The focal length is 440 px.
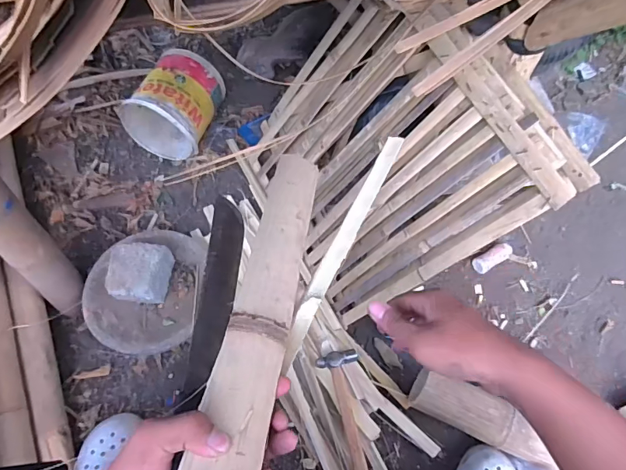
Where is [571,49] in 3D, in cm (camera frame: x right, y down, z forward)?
(61.6, -44.3, 103.8)

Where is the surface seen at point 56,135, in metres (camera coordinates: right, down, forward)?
(-0.624, -0.241, 1.057)

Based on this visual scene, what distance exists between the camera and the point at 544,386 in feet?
1.03

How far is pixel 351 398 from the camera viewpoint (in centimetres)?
78.5

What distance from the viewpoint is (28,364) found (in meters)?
0.76

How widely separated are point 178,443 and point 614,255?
3.405 ft

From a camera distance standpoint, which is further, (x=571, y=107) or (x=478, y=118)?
(x=571, y=107)

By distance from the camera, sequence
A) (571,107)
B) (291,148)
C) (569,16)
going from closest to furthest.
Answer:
(569,16), (291,148), (571,107)

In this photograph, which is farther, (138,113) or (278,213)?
(138,113)

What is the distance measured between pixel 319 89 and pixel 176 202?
1.368 ft

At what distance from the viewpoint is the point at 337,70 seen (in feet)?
2.75

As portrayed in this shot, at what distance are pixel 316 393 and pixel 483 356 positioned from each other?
20.22 inches

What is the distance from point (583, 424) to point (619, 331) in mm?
750

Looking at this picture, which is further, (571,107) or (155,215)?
(571,107)

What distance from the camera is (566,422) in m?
0.30

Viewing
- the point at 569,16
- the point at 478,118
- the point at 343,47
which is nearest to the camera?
the point at 569,16

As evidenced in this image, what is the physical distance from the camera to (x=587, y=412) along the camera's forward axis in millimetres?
299

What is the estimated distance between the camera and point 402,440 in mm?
794

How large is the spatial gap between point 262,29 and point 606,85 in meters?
0.97

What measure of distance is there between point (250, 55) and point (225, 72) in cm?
12.8

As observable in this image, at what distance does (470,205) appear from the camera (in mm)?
669

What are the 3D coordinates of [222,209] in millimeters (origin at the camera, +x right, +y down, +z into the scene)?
(-106, -30, 512)

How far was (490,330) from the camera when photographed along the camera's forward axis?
0.36 metres
